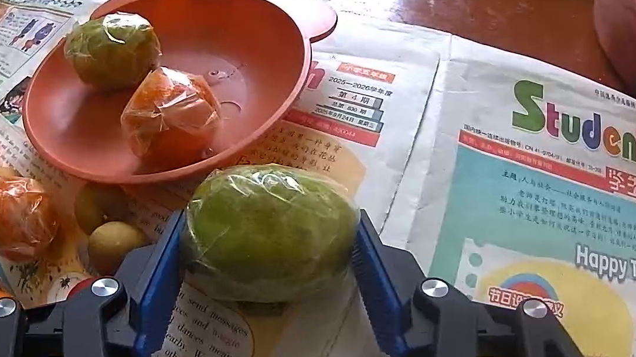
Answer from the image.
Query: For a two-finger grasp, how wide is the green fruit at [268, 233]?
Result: Around 50 mm.
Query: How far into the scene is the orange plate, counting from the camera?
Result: Around 190 mm.
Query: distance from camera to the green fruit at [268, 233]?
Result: Around 93 mm.
